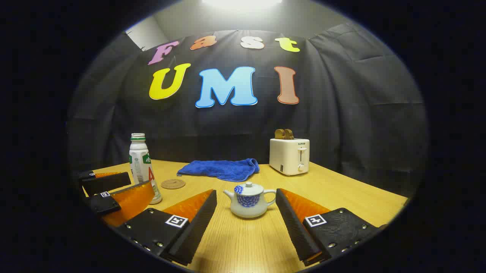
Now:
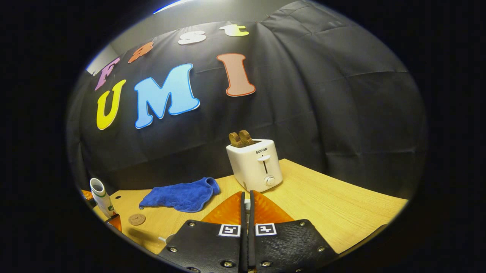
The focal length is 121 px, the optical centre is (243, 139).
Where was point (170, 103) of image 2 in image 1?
[233, 95]
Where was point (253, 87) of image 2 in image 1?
[297, 99]
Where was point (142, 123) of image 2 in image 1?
[203, 104]
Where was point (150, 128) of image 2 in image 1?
[209, 110]
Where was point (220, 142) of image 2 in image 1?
[265, 135]
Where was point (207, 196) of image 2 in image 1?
[250, 172]
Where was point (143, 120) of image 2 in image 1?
[204, 101]
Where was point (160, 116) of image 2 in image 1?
[222, 102]
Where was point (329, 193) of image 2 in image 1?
[339, 181]
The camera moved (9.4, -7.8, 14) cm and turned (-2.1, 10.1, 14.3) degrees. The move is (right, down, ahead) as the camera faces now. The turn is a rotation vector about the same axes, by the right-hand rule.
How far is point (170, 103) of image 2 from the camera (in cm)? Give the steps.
Same point in image 1: (233, 95)
Lens distortion: too large to triangulate
Estimated depth ≈ 45.5 cm
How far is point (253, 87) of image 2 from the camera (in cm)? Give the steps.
Same point in image 1: (297, 99)
Lens distortion: too large to triangulate
Estimated depth ≈ 59.2 cm
